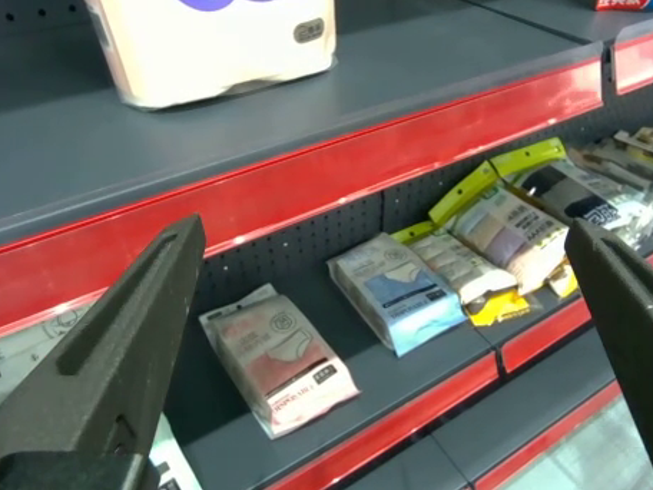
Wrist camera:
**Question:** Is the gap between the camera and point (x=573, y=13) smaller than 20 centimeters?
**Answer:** No

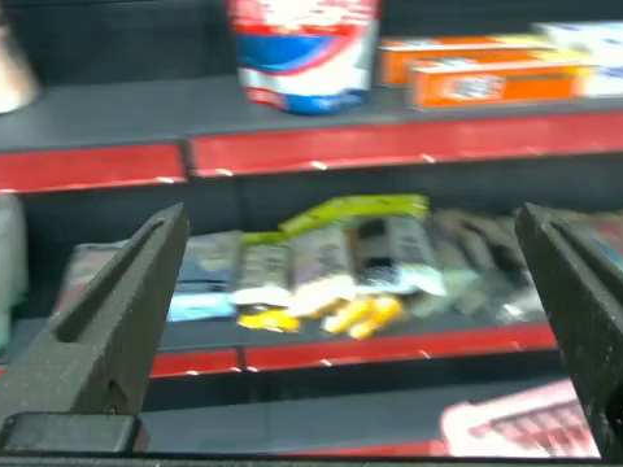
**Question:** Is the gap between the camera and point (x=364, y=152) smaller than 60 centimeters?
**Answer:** Yes

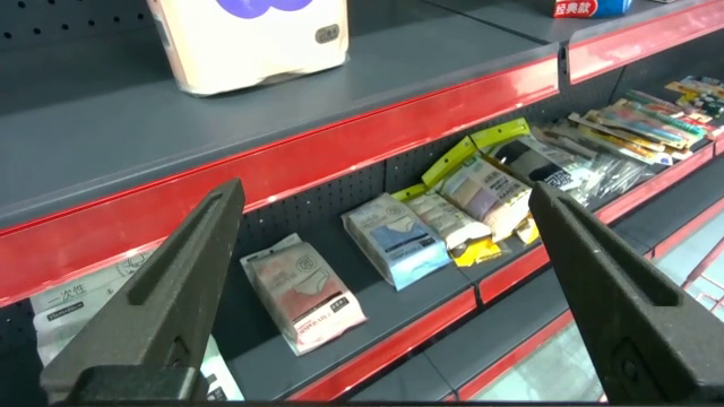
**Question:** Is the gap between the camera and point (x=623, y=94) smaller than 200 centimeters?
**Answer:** Yes

